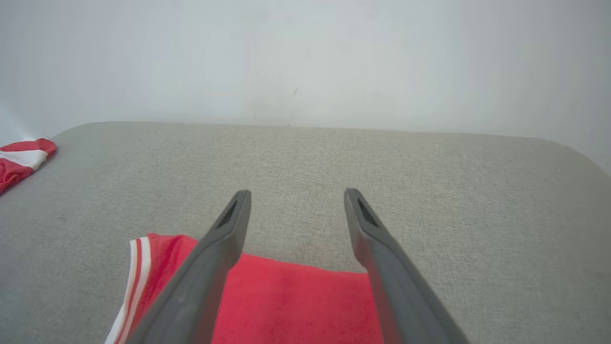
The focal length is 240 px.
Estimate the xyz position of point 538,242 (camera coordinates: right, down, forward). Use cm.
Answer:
(23.3, 5.4, 22.8)

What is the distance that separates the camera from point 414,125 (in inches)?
21.63

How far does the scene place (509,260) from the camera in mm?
216

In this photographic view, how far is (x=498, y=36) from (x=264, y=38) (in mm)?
441

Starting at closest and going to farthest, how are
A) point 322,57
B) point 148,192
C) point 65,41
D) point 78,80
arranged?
point 148,192 → point 322,57 → point 65,41 → point 78,80

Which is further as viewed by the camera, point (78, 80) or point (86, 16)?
point (78, 80)

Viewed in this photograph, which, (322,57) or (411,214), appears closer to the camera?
(411,214)

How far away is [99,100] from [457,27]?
0.93 meters

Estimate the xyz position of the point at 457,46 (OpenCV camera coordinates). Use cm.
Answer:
(28.2, -26.7, 43.1)

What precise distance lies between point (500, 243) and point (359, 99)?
1.338 feet

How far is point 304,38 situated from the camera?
475 millimetres

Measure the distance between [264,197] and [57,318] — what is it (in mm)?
238

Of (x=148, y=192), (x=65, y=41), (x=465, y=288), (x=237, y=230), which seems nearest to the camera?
(x=237, y=230)

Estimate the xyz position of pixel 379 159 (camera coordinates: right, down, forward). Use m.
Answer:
(0.103, -0.043, 0.336)

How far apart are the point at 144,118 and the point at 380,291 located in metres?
0.84

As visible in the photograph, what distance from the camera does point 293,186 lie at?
306 millimetres

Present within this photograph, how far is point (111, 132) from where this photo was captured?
473 millimetres

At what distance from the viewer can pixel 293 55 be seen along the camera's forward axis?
1.641ft

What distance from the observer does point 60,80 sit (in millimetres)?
656

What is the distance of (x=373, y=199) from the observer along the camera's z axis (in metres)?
0.28

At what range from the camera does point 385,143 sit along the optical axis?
36.7cm

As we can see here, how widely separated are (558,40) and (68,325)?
2.626ft

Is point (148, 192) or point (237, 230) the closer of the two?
point (237, 230)
